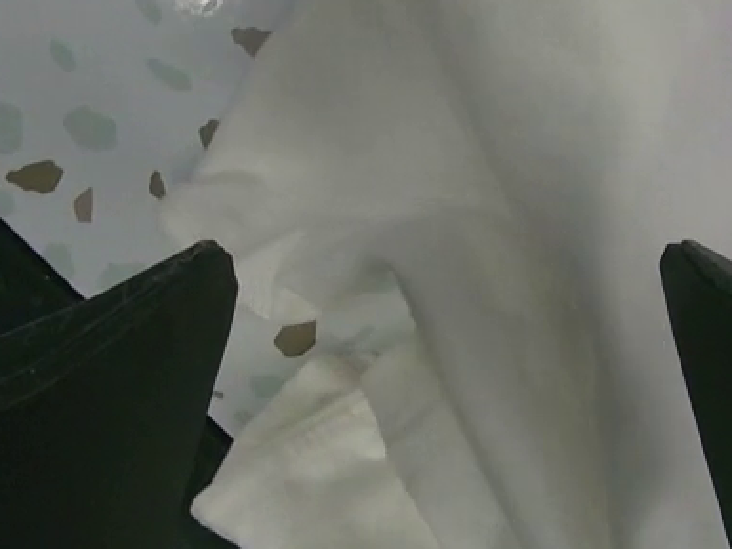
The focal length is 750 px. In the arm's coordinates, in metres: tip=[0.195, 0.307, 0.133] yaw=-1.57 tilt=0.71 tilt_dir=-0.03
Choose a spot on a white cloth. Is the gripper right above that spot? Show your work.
White cloth: pixel (578, 46)
Where the gripper would land: (439, 165)
Error right in the image ≈ 0.033 m
Error up in the image ≈ 0.041 m
Image right, in the arm's axes = (cos(yaw), sin(yaw)) = (cos(-1.57), sin(-1.57)) = (0.001, -1.000)
Image up, in the arm's axes = (-sin(yaw), cos(yaw)) = (1.000, 0.001)
Move = error right × image right + error up × image up = 0.033 × (0.001, -1.000) + 0.041 × (1.000, 0.001) = (0.041, -0.033) m
Target = tip + move = (0.195, 0.307) + (0.041, -0.033) = (0.236, 0.274) m
Distance to move = √(0.041² + (-0.033)²) = 0.053 m
Lined up (within 0.02 m)? 0.053 ≥ 0.02, so no
